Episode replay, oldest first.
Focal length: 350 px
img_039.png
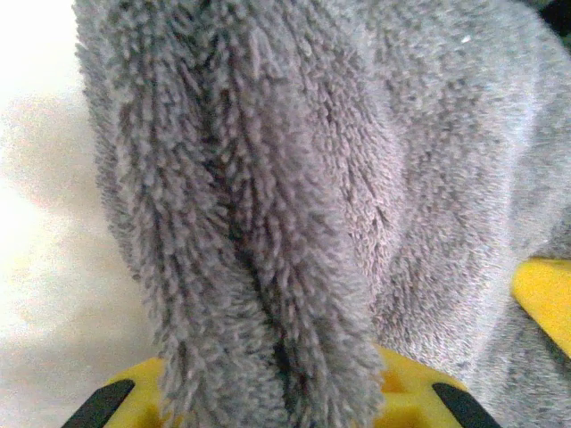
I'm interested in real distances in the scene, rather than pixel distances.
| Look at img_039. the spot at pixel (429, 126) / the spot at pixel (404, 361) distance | 2.6 inches |
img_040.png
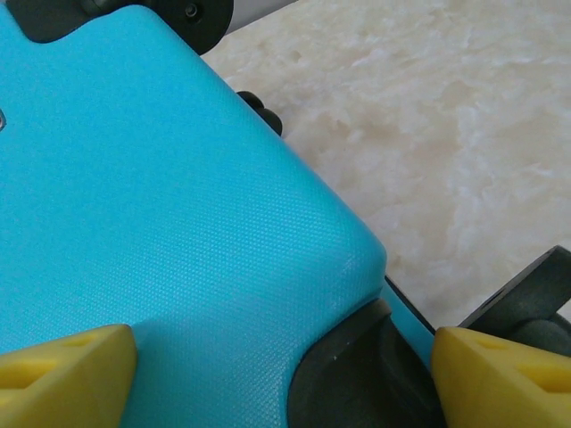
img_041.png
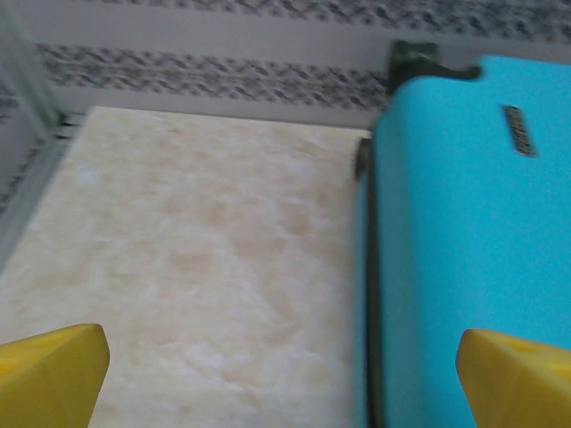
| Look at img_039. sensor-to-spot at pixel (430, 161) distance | 4.2 inches |
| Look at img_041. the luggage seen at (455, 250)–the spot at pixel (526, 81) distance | 7.9 inches |
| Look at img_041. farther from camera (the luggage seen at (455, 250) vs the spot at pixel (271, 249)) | the spot at pixel (271, 249) |
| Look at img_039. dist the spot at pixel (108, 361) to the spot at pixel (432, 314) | 4.2 inches |
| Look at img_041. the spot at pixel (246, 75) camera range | 20.5 inches |
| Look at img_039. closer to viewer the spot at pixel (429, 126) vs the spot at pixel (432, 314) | the spot at pixel (429, 126) |
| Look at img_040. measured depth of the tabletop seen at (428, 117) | 13.2 inches |
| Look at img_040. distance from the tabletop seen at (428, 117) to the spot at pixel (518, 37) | 4.9 inches |
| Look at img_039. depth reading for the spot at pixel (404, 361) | 2.8 inches |
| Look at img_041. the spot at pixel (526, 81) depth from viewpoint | 12.3 inches |
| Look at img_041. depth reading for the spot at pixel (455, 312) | 8.1 inches |
